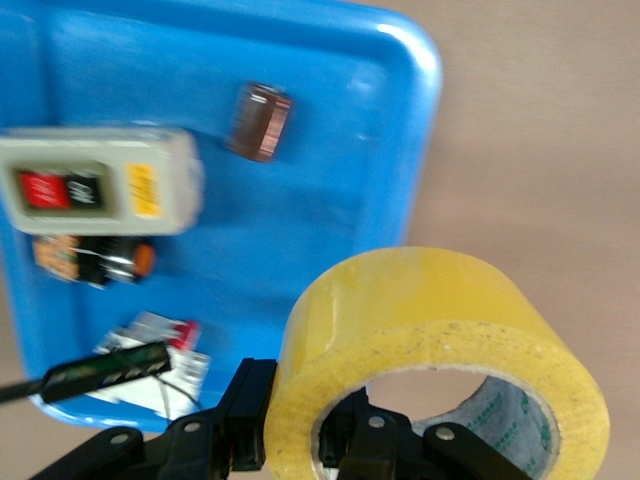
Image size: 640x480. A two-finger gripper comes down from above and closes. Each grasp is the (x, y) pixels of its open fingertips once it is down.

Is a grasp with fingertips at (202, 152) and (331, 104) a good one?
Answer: No

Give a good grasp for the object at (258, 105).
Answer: [[224, 104], [299, 137]]

